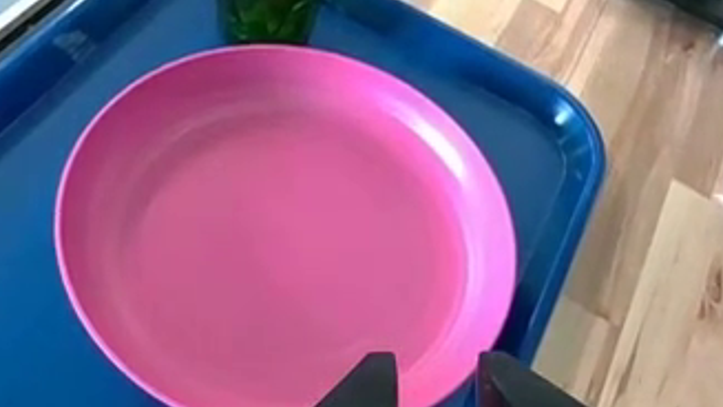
- farther object (the surface at (617,27) | the surface at (173,111)): surface at (617,27)
- sensor-to-surface at (704,341) distance (millimetres): 453
- the surface at (180,94) observed depth (millimetres): 438
- the surface at (697,206) distance to camera (millimetres): 519
- camera range to the surface at (237,381) (millimetres): 356
